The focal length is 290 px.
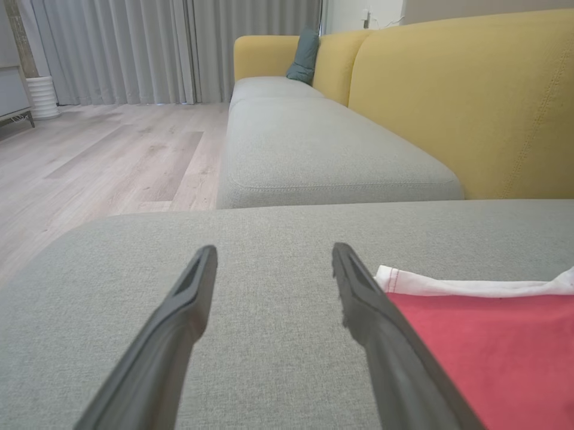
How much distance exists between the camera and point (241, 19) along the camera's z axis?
3.18 m

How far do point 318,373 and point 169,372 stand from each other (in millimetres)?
175

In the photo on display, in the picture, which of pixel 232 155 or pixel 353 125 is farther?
pixel 353 125

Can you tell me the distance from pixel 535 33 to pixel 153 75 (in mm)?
3564

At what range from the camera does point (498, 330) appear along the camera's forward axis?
230mm

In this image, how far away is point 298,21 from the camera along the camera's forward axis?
10.700ft

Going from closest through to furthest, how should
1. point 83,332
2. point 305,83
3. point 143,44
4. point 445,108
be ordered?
point 83,332 < point 445,108 < point 305,83 < point 143,44

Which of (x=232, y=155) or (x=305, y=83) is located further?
(x=305, y=83)

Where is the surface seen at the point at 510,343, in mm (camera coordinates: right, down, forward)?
(171, 99, 221)

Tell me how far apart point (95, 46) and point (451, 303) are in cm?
407.6

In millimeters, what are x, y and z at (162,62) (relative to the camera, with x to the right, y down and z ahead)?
(-1380, -1704, 3222)

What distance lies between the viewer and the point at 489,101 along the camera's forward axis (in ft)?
2.15

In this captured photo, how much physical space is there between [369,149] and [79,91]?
3.83 metres

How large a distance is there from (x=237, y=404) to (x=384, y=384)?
0.16 m

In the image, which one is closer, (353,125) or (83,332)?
(83,332)

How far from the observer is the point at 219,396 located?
192 mm

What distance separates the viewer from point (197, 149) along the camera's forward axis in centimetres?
191.6

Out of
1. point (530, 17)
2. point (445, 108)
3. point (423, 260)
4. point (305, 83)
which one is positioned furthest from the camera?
point (305, 83)

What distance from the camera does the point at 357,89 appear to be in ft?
4.72

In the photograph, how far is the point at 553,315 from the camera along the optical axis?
0.24 meters

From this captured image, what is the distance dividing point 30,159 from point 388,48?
2.04m

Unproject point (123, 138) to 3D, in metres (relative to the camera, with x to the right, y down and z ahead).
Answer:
(-1.201, -0.562, 2.099)

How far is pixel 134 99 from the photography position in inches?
133.06
